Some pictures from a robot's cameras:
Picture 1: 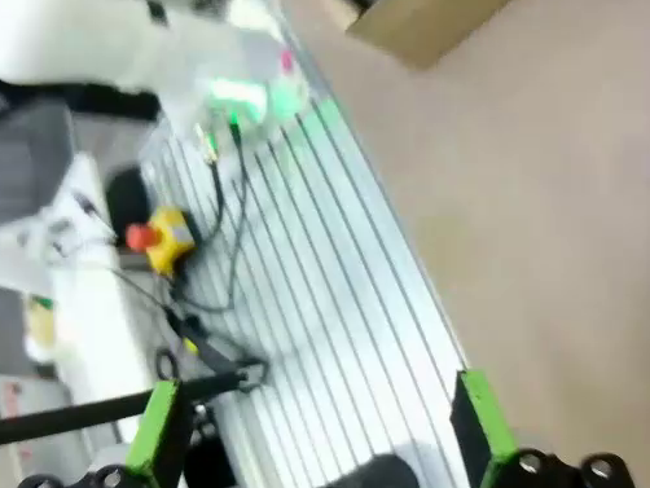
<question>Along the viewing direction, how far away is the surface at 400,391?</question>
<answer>19 in</answer>
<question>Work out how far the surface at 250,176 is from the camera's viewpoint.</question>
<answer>25 in</answer>
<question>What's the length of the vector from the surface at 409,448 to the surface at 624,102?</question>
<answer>16 in</answer>
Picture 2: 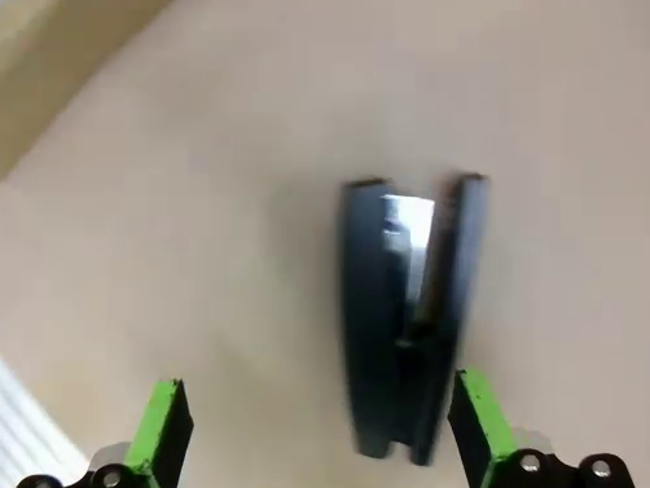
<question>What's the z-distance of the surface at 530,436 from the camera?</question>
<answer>4 in</answer>
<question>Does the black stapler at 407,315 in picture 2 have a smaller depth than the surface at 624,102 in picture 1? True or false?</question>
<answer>True</answer>
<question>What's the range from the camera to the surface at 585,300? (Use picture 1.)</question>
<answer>10 in</answer>
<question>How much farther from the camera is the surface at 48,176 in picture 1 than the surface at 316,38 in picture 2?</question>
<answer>119 in</answer>
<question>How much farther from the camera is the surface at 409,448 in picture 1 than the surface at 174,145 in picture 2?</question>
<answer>11 in</answer>
